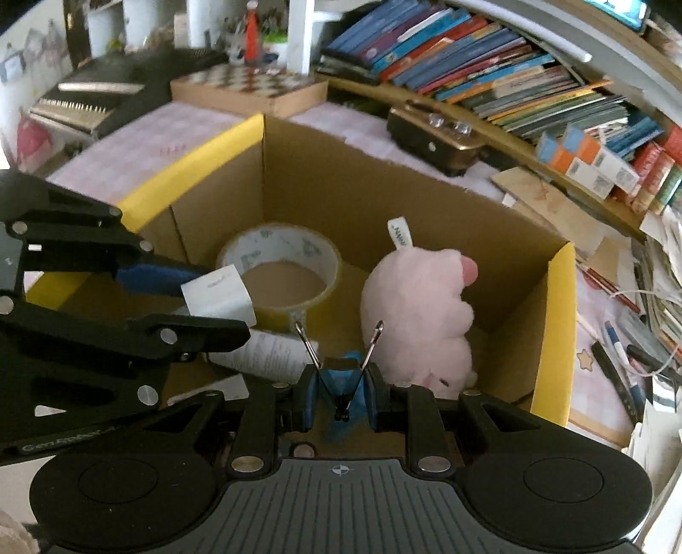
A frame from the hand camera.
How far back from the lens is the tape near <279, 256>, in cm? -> About 26.7 centimeters.
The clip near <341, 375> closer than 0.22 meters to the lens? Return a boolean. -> True
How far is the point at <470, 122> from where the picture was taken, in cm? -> I'd estimate 46.0 centimeters.
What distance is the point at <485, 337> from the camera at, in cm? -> Around 24.4 centimeters.
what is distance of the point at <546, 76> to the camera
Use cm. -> The depth is 35.2 centimeters.
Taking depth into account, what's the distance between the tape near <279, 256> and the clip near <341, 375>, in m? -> My estimate is 0.172 meters.
